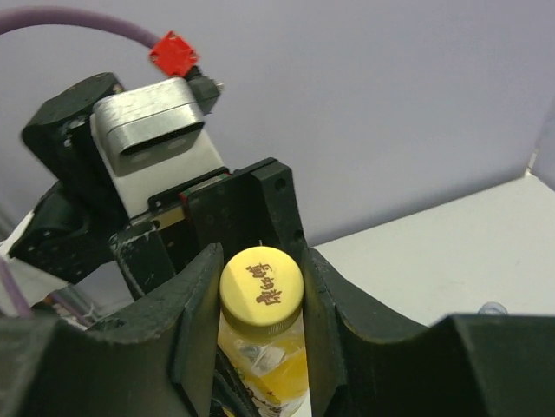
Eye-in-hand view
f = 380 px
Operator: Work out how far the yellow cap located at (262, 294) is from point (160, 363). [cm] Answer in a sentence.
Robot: The estimated distance from point (160, 363) to the yellow cap located at (262, 294) is 6.3cm.
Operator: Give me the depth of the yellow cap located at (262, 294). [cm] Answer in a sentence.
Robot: The yellow cap located at (262, 294) is at a depth of 12.3cm.
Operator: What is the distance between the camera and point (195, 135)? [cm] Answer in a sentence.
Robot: In camera coordinates, point (195, 135) has a depth of 18.2cm.
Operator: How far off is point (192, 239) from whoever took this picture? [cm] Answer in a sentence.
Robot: From the viewpoint of this photo, point (192, 239) is 20.4cm away.
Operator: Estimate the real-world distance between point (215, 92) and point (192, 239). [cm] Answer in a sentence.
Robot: Between point (215, 92) and point (192, 239), the distance is 7.8cm.
